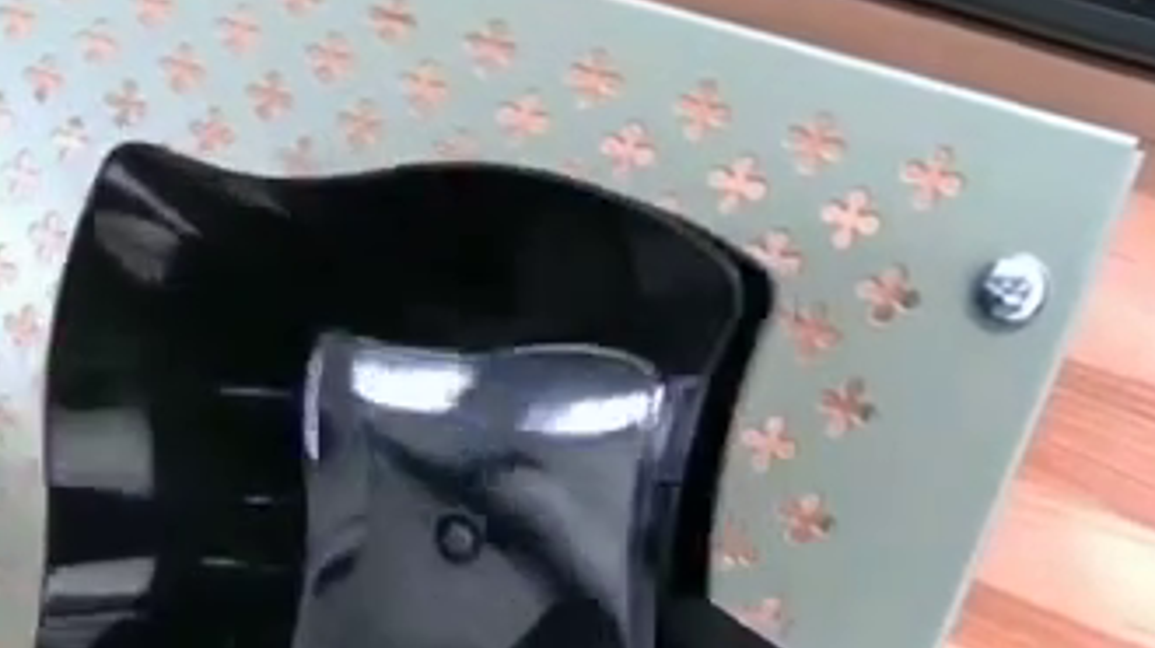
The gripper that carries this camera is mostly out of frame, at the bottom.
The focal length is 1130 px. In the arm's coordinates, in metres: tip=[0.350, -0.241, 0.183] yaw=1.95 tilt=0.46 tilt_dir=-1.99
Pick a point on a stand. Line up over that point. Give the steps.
Stand: pixel (449, 26)
Going straight down, the gripper lands at: (724, 566)
Gap right in the picture ≈ -0.039 m
Gap up in the picture ≈ 0.077 m
Picture right, in the arm's axes = (cos(yaw), sin(yaw)) = (cos(1.95), sin(1.95)) = (-0.370, 0.929)
Picture up, in the arm's axes = (-sin(yaw), cos(yaw)) = (-0.929, -0.370)
Move = gap right × picture right + gap up × picture up = -0.039 × (-0.370, 0.929) + 0.077 × (-0.929, -0.370) = (-0.057, -0.065) m
New position = tip + move = (0.350, -0.241) + (-0.057, -0.065) = (0.293, -0.306) m
Distance to move = √((-0.057)² + (-0.065)²) = 0.086 m
Lined up to begin with (within 0.02 m)? 0.086 ≥ 0.02, so no
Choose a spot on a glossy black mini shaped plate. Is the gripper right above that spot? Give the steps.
Glossy black mini shaped plate: pixel (379, 520)
Going straight down, the gripper lands at: (724, 566)
Gap right in the picture ≈ -0.030 m
Gap up in the picture ≈ 0.010 m
Picture right, in the arm's axes = (cos(yaw), sin(yaw)) = (cos(1.95), sin(1.95)) = (-0.370, 0.929)
Picture up, in the arm's axes = (-sin(yaw), cos(yaw)) = (-0.929, -0.370)
Move = gap right × picture right + gap up × picture up = -0.030 × (-0.370, 0.929) + 0.010 × (-0.929, -0.370) = (0.002, -0.032) m
New position = tip + move = (0.350, -0.241) + (0.002, -0.032) = (0.352, -0.273) m
Distance to move = √(0.002² + (-0.032)²) = 0.032 m
Lined up (within 0.02 m)? 0.032 ≥ 0.02, so no
